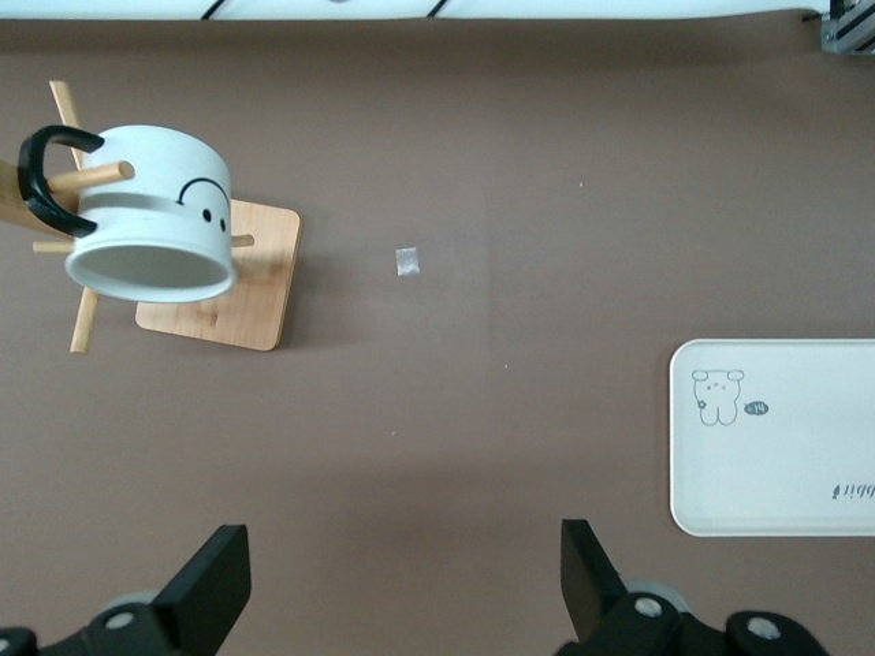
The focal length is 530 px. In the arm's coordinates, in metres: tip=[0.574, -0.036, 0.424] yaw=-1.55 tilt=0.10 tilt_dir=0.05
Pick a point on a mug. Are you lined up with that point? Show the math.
Mug: at (151, 231)
Spot straight below the gripper: (435, 394)
Offset right in the image ≈ -0.152 m
Offset up in the image ≈ 0.126 m
Image right, in the arm's axes = (cos(yaw), sin(yaw)) = (cos(-1.55), sin(-1.55)) = (0.021, -1.000)
Image up, in the arm's axes = (-sin(yaw), cos(yaw)) = (1.000, 0.021)
Move = offset right · image right + offset up · image up = -0.152 · (0.021, -1.000) + 0.126 · (1.000, 0.021) = (0.123, 0.155) m
Target = tip + move = (0.574, -0.036) + (0.123, 0.155) = (0.697, 0.119) m
Distance to move = √(0.123² + 0.155²) = 0.198 m
Lined up (within 0.02 m)? 0.198 ≥ 0.02, so no
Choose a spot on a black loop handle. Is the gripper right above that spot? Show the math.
Black loop handle: at (44, 205)
Spot straight below the gripper: (435, 394)
Offset right in the image ≈ -0.197 m
Offset up in the image ≈ 0.136 m
Image right, in the arm's axes = (cos(yaw), sin(yaw)) = (cos(-1.55), sin(-1.55)) = (0.021, -1.000)
Image up, in the arm's axes = (-sin(yaw), cos(yaw)) = (1.000, 0.021)
Move = offset right · image right + offset up · image up = -0.197 · (0.021, -1.000) + 0.136 · (1.000, 0.021) = (0.132, 0.200) m
Target = tip + move = (0.574, -0.036) + (0.132, 0.200) = (0.706, 0.164) m
Distance to move = √(0.132² + 0.200²) = 0.240 m
Lined up (within 0.02 m)? 0.240 ≥ 0.02, so no
